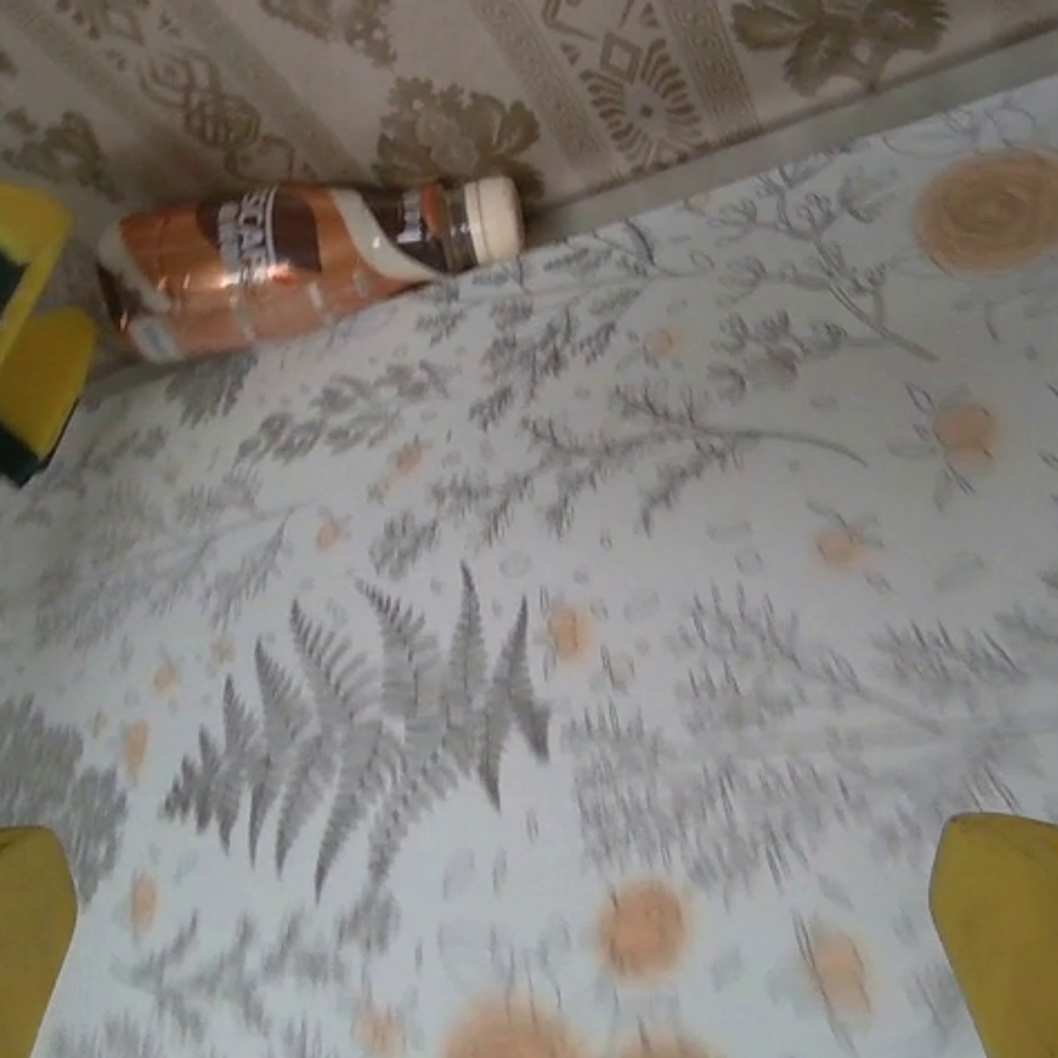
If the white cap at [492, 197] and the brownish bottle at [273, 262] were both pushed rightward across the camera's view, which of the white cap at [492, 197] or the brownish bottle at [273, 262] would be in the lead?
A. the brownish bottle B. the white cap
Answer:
B
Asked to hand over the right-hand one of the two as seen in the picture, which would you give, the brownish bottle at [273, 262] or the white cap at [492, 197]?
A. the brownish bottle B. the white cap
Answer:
B
